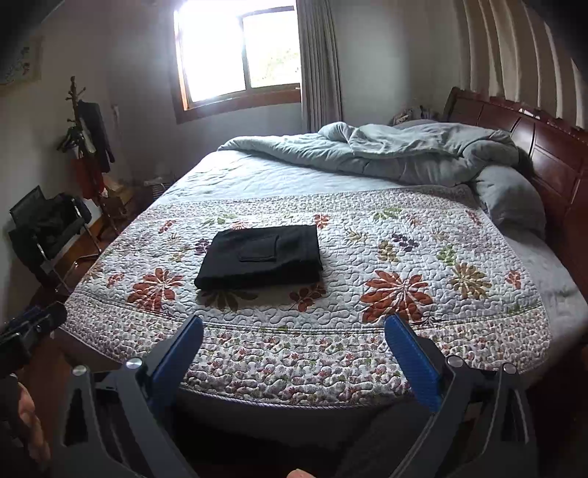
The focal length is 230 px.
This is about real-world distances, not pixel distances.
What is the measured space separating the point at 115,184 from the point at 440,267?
3.045 meters

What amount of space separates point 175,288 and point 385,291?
20.54 inches

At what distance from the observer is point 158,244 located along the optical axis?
0.711m

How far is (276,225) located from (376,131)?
3.299 feet

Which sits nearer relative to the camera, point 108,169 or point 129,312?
point 129,312

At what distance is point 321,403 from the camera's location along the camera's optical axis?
318 mm

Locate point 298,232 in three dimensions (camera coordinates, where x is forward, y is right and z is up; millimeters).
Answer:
(608, 12, 49)

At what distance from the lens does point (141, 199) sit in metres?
2.285

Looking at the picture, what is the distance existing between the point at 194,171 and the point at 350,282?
1370 millimetres

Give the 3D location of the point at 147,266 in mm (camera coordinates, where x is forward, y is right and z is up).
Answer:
(611, -465, -50)

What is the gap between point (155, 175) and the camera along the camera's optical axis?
7.804 feet

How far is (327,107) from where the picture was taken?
5.557 ft

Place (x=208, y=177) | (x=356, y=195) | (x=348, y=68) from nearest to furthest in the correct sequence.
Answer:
(x=356, y=195), (x=208, y=177), (x=348, y=68)

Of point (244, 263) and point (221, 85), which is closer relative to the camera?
point (244, 263)

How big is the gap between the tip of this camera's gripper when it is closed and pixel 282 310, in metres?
0.352

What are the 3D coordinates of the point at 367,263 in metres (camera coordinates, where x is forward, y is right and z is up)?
(0.547, 0.184, -0.031)

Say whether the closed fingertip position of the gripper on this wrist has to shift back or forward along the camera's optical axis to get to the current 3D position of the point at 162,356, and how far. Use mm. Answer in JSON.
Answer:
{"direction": "back", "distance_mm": 49}

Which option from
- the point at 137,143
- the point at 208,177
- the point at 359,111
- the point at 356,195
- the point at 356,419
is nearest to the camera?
the point at 356,419

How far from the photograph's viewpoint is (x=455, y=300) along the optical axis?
41.8cm

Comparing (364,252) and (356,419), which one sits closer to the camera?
(356,419)

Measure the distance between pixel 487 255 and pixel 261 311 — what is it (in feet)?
2.251

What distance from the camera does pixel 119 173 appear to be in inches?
84.40

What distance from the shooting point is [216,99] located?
1.889 metres

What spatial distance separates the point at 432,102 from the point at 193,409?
266.5cm

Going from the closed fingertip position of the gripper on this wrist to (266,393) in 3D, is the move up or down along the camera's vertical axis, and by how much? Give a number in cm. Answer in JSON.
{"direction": "down", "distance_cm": 21.3}

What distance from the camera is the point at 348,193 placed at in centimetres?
88.4

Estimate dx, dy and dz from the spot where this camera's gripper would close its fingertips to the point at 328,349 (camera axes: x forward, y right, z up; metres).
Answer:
(0.262, 0.064, -0.148)
